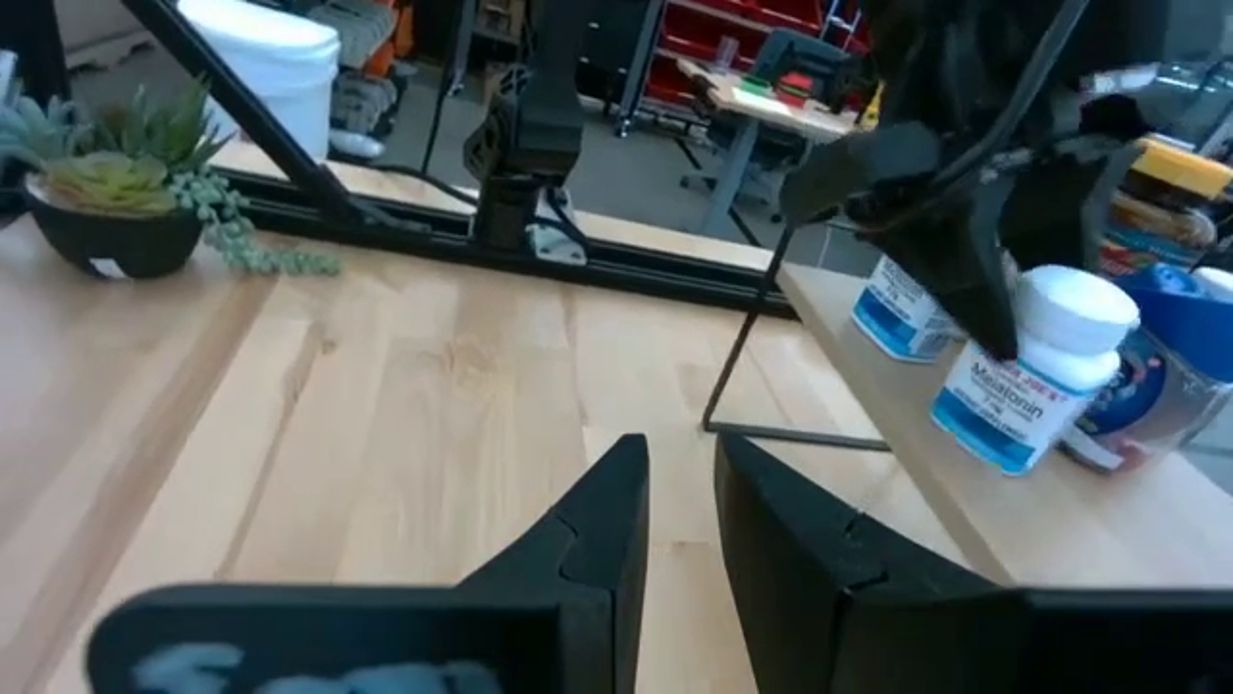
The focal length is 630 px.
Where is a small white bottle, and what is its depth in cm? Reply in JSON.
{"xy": [1008, 405], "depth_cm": 27.7}
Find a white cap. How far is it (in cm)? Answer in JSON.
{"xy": [1075, 311], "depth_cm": 25.0}
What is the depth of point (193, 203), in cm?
43.8
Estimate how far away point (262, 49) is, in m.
1.817
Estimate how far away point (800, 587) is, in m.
0.067
